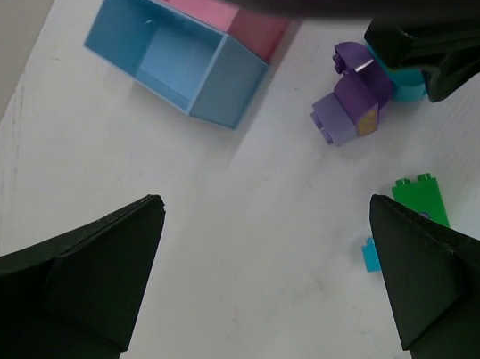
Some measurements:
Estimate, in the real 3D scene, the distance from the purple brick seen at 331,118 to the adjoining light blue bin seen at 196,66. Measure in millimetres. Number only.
188

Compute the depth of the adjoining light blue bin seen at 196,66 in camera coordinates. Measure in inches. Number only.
14.9

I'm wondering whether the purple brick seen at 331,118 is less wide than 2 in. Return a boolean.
true

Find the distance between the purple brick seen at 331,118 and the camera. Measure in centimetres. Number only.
26.0

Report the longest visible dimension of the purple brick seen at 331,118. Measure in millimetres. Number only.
38

